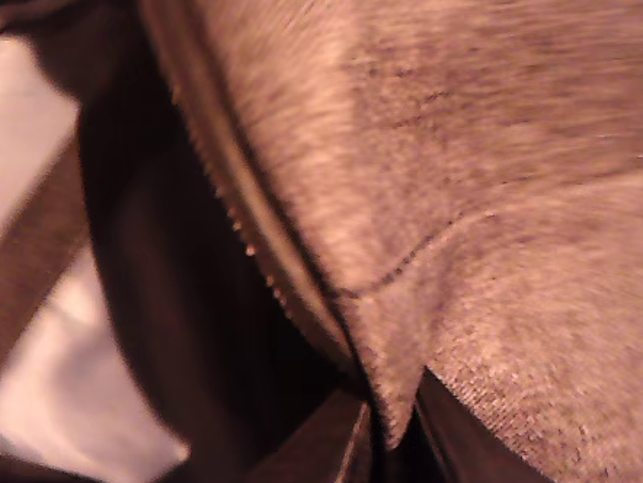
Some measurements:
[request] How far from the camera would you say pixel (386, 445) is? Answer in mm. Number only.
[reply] 110
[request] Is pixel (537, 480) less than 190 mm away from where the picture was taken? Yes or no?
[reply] yes
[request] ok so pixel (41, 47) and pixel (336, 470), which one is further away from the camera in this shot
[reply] pixel (41, 47)
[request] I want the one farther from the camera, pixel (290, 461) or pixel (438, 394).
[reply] pixel (438, 394)
